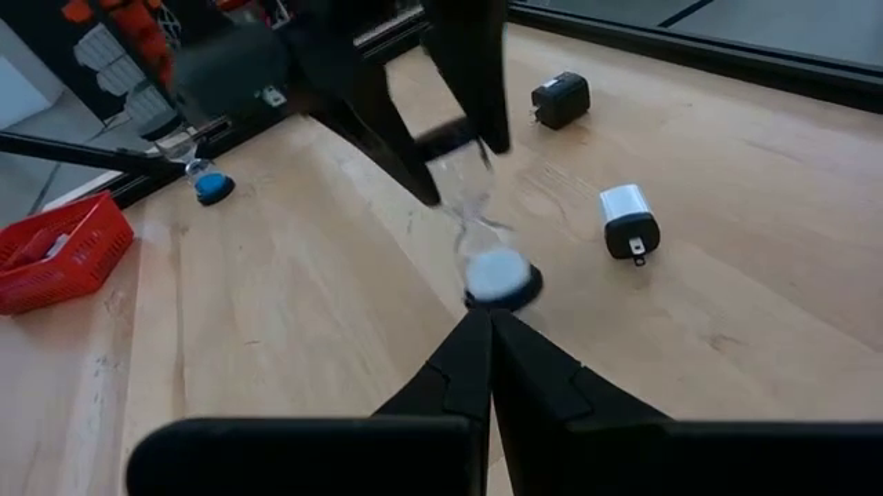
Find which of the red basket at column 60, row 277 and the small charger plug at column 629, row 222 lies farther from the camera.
red basket
